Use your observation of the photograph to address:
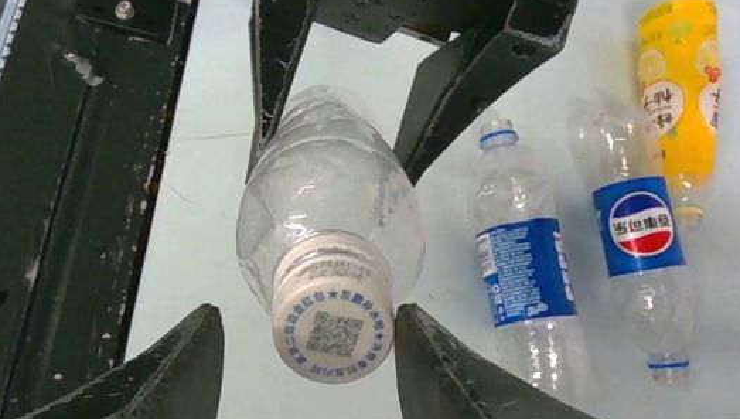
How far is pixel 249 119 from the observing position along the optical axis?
476 mm

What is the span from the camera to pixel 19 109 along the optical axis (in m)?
0.41

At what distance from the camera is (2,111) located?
1.324 feet

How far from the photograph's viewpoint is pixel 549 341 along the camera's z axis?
1.485 feet

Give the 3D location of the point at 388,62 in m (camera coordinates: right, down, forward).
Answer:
(0.014, -0.126, 0.541)

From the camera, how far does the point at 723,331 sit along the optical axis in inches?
22.83

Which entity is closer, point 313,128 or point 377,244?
point 377,244

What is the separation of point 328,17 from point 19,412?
301 mm

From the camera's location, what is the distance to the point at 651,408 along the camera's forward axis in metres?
0.52

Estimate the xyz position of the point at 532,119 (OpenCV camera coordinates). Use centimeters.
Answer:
(14.6, -8.1, 57.8)

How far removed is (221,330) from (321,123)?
10.3 cm

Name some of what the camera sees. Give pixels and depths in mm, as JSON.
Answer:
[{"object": "white cap", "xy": [334, 322], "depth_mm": 140}]

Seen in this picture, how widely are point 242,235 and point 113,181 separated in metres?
0.27

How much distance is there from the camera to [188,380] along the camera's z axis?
0.340ft

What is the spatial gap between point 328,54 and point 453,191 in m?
0.16

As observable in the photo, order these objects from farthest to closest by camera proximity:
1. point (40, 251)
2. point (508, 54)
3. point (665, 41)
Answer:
point (665, 41), point (40, 251), point (508, 54)

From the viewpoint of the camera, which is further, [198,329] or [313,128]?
[313,128]

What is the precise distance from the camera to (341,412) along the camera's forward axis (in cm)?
42.8
